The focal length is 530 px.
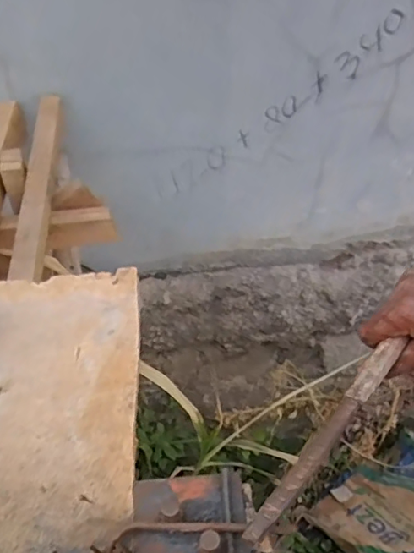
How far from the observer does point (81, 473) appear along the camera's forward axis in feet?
1.427

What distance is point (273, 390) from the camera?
152.5 cm

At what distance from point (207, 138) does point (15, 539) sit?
0.950 meters

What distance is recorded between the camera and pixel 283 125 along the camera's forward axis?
1.201 meters

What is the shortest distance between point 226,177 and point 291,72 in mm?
256

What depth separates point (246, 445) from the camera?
1.488 meters

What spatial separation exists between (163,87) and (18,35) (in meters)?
0.269

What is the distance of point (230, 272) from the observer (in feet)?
4.794

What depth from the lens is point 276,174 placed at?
51.05 inches

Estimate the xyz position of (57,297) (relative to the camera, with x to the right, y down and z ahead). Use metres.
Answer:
(-0.161, 0.028, 0.575)

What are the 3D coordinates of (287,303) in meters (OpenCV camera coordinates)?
(0.222, 0.088, 1.486)

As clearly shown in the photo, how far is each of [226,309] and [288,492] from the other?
108.2 centimetres

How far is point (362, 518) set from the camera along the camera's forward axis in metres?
1.731

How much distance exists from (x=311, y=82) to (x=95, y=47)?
0.423 meters

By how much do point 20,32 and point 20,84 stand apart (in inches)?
3.42

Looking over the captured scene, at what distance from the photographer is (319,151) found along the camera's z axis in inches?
49.96

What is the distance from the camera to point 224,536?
1.272 ft

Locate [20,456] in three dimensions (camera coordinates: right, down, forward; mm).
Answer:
(-164, 160, 446)
